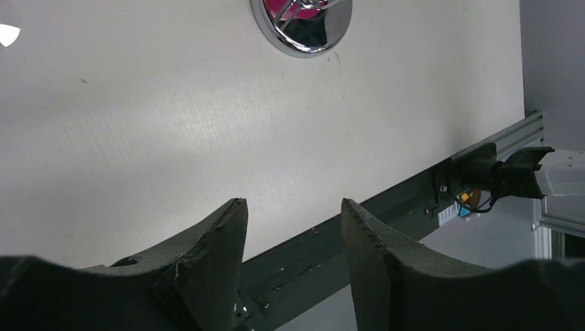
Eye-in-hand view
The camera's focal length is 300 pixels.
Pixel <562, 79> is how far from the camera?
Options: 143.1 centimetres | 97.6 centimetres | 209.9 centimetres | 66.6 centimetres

66.6 centimetres

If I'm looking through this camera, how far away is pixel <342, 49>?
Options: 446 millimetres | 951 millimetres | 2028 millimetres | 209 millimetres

446 millimetres

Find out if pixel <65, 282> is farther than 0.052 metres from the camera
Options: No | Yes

No

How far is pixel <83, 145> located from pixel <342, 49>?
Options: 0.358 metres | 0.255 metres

0.358 metres

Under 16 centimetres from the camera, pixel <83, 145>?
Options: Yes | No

No

